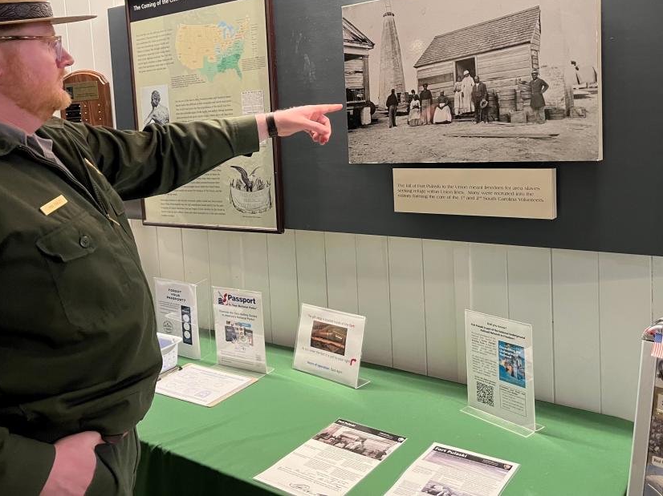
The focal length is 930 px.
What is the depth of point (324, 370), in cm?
271.9
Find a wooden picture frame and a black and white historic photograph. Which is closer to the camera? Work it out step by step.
Wooden picture frame: at (209, 82), depth ≈ 290.1 cm
Black and white historic photograph: at (479, 70), depth ≈ 234.2 cm
Compare the depths: 234.2 < 290.1
Closer: black and white historic photograph
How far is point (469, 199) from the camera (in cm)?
240.0
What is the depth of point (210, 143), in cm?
240.7
